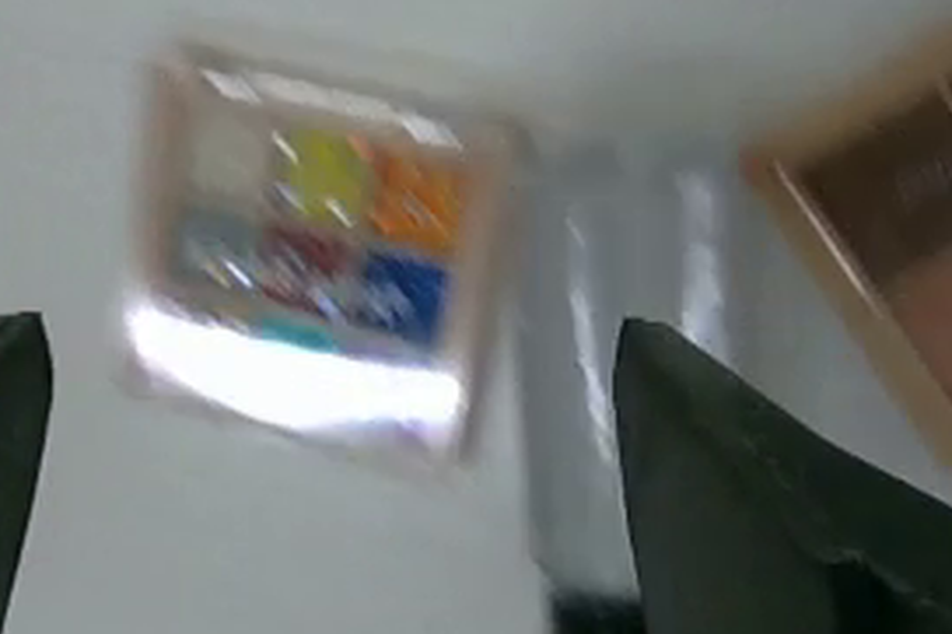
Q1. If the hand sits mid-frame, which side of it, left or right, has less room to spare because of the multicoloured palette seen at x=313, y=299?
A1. left

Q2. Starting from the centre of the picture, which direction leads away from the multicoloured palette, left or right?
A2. right

